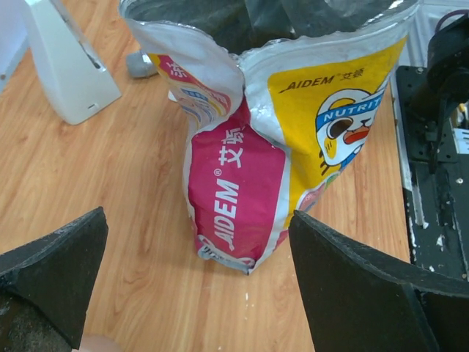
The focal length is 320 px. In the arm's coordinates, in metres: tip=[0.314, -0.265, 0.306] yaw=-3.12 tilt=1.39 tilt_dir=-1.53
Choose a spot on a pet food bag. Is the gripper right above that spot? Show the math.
Pet food bag: pixel (275, 66)
Going straight down, the gripper lands at: (214, 302)
Offset right in the image ≈ 0.049 m
Offset up in the image ≈ 0.113 m
Image right, in the arm's axes = (cos(yaw), sin(yaw)) = (cos(-3.12), sin(-3.12)) = (-1.000, -0.022)
Image up, in the arm's axes = (-sin(yaw), cos(yaw)) = (0.022, -1.000)
Move = offset right · image right + offset up · image up = 0.049 · (-1.000, -0.022) + 0.113 · (0.022, -1.000) = (-0.047, -0.114) m
New position = tip + move = (0.314, -0.265) + (-0.047, -0.114) = (0.267, -0.379) m
Distance to move = √((-0.047)² + (-0.114)²) = 0.123 m
Lined up (within 0.02 m)? 0.123 ≥ 0.02, so no
